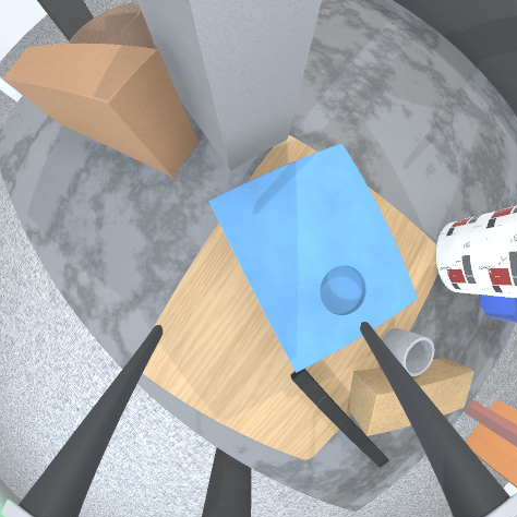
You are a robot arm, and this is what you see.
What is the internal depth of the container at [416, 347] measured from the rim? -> about 1.5 inches
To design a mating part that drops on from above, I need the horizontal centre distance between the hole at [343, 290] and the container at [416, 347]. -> about 3.5 inches
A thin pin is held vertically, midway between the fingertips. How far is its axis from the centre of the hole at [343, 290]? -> about 2.3 inches
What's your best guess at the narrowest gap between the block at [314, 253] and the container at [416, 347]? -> about 1.1 inches
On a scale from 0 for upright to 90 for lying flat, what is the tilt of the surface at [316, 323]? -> about 90°
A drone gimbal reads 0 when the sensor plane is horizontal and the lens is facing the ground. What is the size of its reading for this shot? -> about 3°
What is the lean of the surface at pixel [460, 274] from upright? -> about 0°
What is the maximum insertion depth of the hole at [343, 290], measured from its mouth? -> about 0.3 inches
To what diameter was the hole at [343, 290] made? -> about 1.4 inches
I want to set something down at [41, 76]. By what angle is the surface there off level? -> about 0°
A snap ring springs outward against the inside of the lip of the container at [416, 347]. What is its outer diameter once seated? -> about 1.1 inches
